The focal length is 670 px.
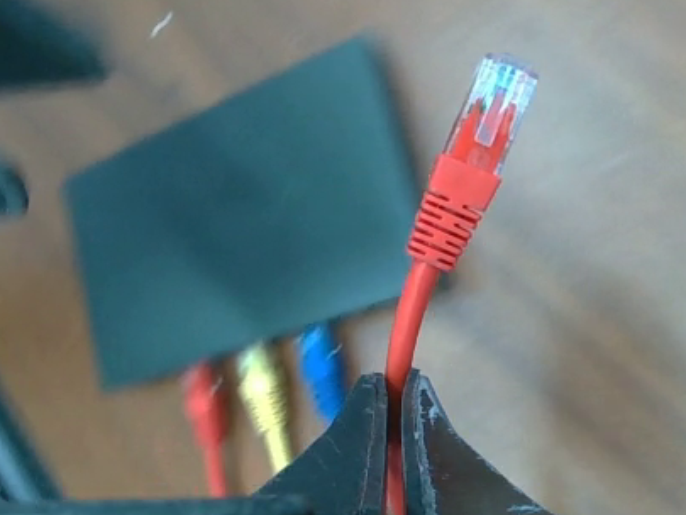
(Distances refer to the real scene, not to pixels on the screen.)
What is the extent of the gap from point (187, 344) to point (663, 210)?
0.187m

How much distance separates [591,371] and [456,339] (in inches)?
2.01

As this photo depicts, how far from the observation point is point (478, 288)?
9.73 inches

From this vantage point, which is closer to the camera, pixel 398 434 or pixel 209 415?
pixel 398 434

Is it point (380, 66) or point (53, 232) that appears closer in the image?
point (380, 66)

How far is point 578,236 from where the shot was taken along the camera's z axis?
9.17 inches

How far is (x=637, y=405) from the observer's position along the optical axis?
218 mm

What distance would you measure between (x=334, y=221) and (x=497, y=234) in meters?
0.061

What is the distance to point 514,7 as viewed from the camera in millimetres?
252

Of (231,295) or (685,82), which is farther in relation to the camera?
(231,295)

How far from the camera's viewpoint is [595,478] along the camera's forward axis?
0.222 m

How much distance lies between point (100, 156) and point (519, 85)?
0.830 feet

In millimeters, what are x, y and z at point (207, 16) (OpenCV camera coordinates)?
(-61, -109, 316)

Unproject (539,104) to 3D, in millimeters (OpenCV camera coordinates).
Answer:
(72, -56, 244)

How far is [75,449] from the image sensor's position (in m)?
0.328

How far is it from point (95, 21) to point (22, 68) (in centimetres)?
16.3

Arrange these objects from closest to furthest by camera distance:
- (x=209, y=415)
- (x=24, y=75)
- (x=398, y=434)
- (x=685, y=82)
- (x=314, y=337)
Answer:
1. (x=398, y=434)
2. (x=24, y=75)
3. (x=685, y=82)
4. (x=314, y=337)
5. (x=209, y=415)

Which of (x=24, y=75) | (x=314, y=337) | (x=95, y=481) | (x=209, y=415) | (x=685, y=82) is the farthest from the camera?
(x=95, y=481)

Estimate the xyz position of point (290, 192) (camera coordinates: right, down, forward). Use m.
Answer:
(-0.019, -0.024, 0.258)

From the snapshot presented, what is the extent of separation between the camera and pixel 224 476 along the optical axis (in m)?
0.284

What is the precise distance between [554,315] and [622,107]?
0.253 feet

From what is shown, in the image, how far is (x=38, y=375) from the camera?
343 mm

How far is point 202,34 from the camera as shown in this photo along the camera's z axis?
1.036ft
